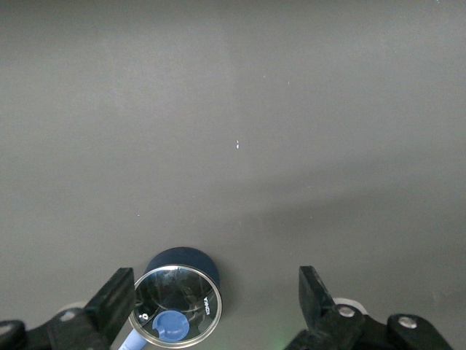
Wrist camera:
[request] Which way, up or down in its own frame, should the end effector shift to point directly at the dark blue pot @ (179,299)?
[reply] Down.
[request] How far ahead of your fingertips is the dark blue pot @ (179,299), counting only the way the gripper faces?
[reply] 0.329 metres forward.
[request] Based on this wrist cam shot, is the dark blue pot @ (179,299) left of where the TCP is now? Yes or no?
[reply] yes
